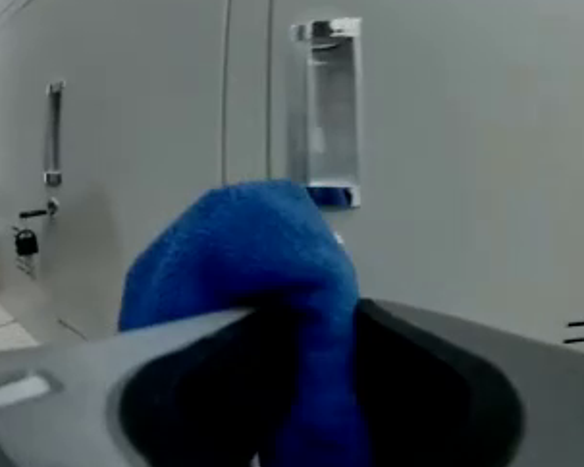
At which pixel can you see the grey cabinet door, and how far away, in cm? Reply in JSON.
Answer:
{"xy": [534, 89], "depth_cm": 10.4}

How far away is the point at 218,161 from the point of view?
179 mm

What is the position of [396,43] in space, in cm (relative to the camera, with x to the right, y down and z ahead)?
(5.4, -9.7, 12.4)

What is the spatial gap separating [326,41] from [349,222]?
0.336ft

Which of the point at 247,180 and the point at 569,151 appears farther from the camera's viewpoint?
the point at 247,180

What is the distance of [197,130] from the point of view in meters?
0.18

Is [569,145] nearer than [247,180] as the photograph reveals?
Yes

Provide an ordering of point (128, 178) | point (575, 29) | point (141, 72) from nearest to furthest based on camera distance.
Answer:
point (575, 29) → point (141, 72) → point (128, 178)

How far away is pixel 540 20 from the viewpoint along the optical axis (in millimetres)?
91

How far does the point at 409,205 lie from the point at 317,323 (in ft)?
0.26

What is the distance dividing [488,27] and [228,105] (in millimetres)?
158

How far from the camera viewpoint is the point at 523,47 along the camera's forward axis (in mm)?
100

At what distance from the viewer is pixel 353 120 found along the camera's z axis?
0.467 feet

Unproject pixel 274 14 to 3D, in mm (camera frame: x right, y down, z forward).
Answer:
(-14, -129, 143)

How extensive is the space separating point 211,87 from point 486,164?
6.67 inches

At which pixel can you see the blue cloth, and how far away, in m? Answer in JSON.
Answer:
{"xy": [255, 246], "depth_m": 0.094}

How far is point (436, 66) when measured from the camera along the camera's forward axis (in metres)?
0.12

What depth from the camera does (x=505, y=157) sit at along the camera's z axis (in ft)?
0.39

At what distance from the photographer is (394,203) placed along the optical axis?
0.15 meters
